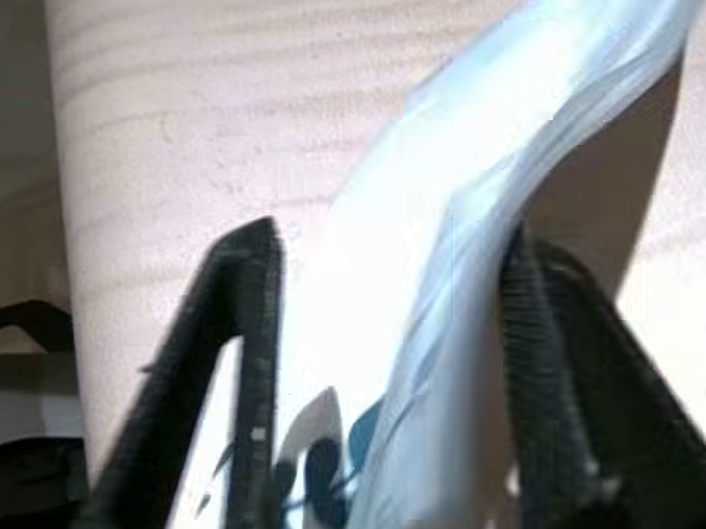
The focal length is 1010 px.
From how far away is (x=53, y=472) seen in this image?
2.654 ft

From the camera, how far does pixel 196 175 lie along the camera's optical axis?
0.939 ft

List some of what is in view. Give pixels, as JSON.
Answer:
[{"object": "bag", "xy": [553, 66]}]

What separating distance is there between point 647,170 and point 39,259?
3.186 ft

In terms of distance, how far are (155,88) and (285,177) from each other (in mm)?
53

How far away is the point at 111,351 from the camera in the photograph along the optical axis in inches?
10.62

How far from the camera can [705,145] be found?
271 millimetres

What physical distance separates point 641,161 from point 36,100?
3.532 ft

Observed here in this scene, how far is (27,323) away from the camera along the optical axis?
86.7 centimetres

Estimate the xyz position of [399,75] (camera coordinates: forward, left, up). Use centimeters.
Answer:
(29.1, -1.3, 5.4)

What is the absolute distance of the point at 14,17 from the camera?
1.297 metres

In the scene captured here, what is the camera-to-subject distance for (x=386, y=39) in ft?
0.974

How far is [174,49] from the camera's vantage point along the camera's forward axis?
0.306 meters

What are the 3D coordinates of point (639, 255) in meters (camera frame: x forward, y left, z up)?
(0.260, -0.072, 0.002)

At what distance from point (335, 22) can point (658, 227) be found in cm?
11.1
